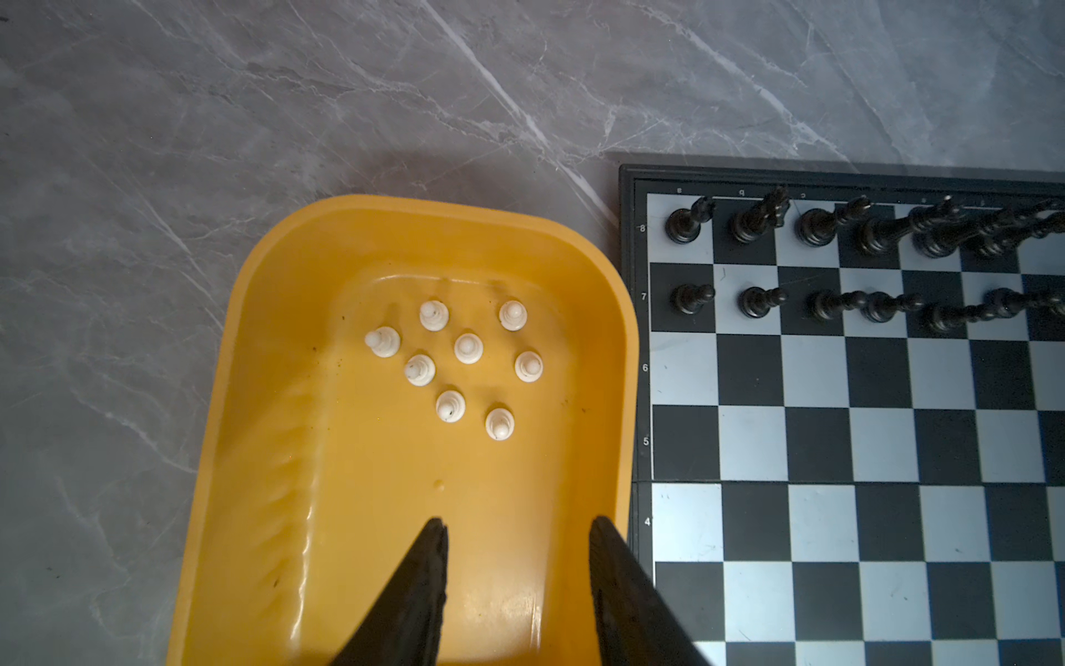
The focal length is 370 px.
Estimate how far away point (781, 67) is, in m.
0.240
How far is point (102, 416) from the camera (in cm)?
20.3
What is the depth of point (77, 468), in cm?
20.0
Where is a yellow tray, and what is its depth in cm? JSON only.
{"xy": [276, 404], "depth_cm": 17.3}
